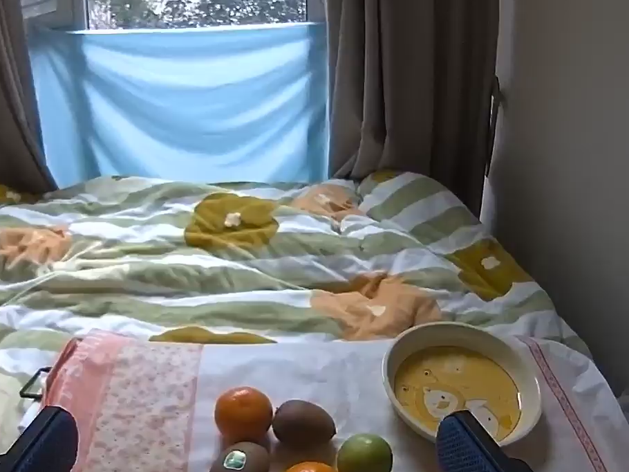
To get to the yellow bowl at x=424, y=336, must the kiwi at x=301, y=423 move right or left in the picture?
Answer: right
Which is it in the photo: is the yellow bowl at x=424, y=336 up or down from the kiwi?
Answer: up
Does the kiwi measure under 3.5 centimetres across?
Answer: no
